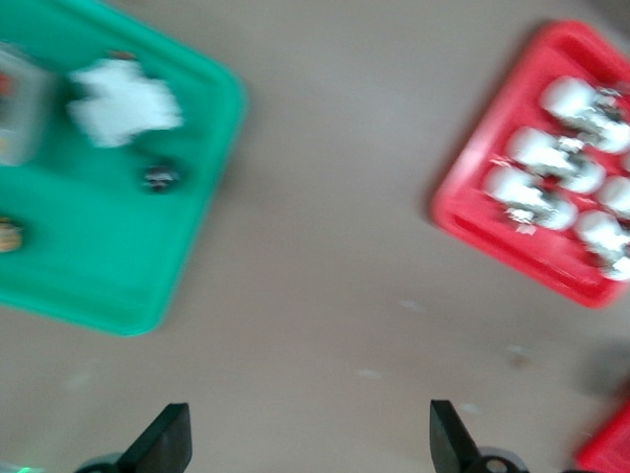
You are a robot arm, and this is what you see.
1. Would lining up on the green tray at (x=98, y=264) mean heading right? Yes or no?
no
2. From the gripper's perspective, how far above or below its aim is the green tray?
1.0 in up
